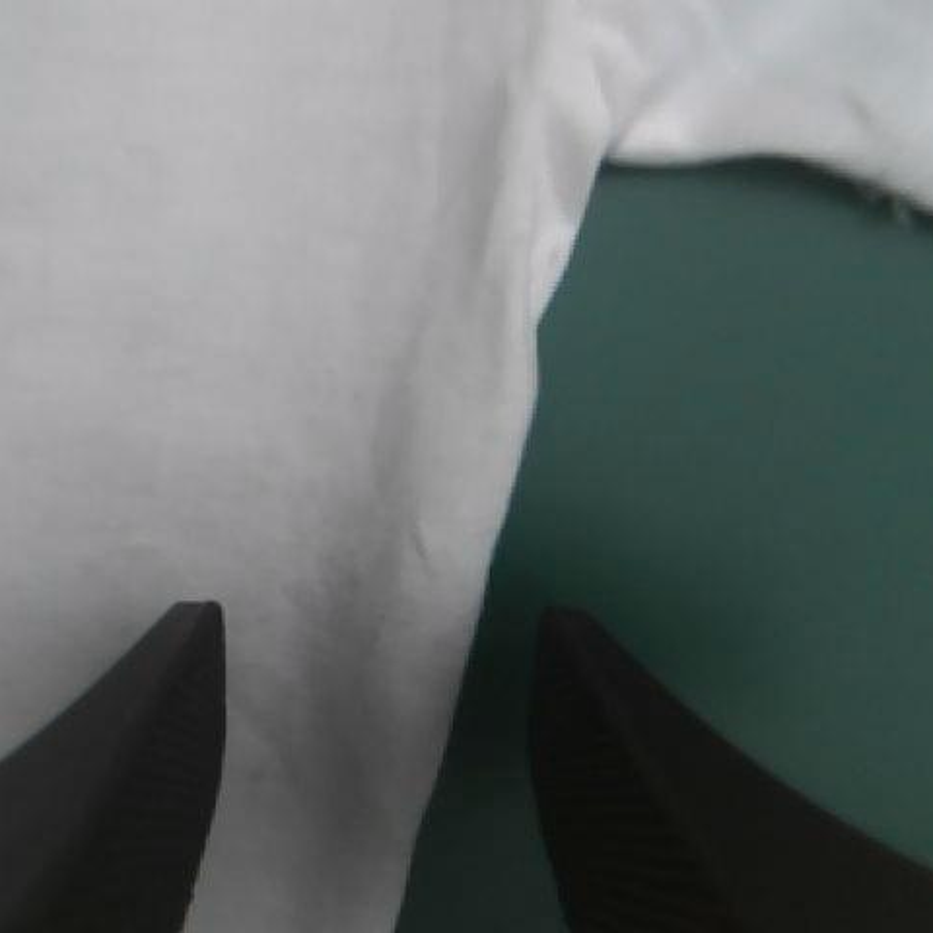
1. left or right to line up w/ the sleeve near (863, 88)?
Right
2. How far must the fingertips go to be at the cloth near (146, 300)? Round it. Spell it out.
Six centimetres
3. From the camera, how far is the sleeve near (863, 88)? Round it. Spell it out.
Fourteen centimetres
